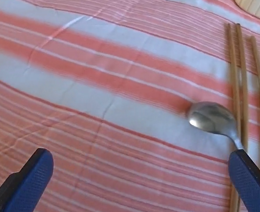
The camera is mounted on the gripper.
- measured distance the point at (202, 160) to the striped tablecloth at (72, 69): 12.8 centimeters
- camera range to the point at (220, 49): 21.3 centimeters
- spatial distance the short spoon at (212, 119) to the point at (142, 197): 7.9 centimeters
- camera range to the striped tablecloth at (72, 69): 17.6 centimeters
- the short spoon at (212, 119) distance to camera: 15.8 centimeters
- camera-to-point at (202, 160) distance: 15.0 centimeters
